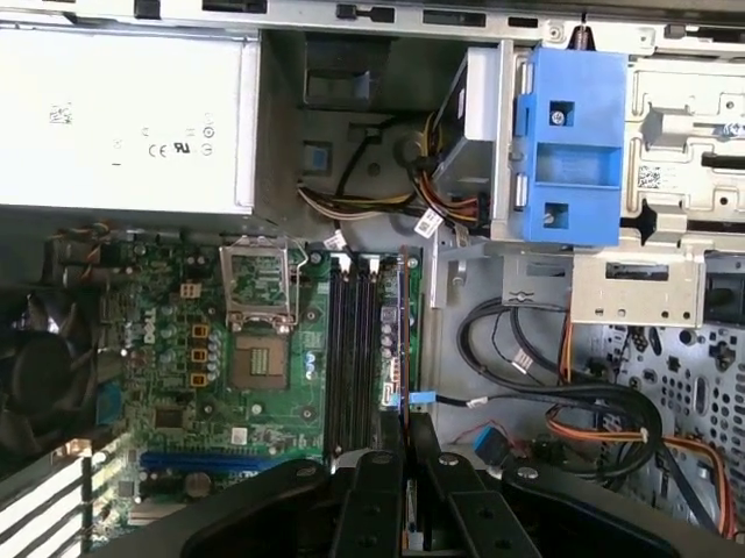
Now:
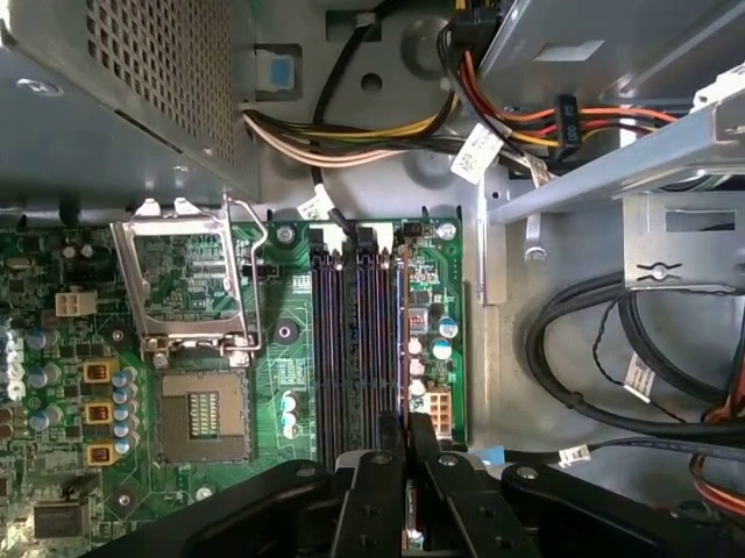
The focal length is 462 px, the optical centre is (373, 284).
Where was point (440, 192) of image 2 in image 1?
[410, 238]
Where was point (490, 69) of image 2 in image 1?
[436, 182]
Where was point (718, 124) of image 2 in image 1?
[485, 251]
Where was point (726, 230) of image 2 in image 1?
[559, 276]
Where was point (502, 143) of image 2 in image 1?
[442, 219]
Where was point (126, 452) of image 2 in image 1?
[213, 380]
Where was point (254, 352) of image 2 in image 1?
[292, 326]
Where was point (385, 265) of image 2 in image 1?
[374, 280]
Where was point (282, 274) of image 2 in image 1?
[312, 282]
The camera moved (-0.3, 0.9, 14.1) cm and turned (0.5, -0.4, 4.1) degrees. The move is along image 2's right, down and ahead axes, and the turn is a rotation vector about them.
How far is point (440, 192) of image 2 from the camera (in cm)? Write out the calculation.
In image 1: (410, 238)
Lens distortion: small
With the camera's turn undone = (410, 238) rotated by (-0.5, 0.4, -4.1) degrees = (410, 239)
Shift in y = 239 − 192 = 47 px
Pixels from centre = 239 − 284 = -45 px
Depth = (focal length × move down − pixels from centre × move ahead) ÷ shift = (462 × 0.9 − (-45) × 14.1) ÷ 47 = (415.8 − (-634.5)) ÷ 47 = 1050.3 ÷ 47 = 22.3 cm
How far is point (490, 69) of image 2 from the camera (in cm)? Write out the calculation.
In image 1: (436, 182)
Lens distortion: small
With the camera's turn undone = (436, 182) rotated by (-0.5, 0.4, -4.1) degrees = (432, 182)
Shift in y = 182 − 69 = 113 px
Pixels from centre = 182 − 284 = -102 px
Depth = (focal length × move down − pixels from centre × move ahead) ÷ shift = (462 × 0.9 − (-102) × 14.1) ÷ 113 = (415.8 − (-1438.2)) ÷ 113 = 1854 ÷ 113 = 16.4 cm
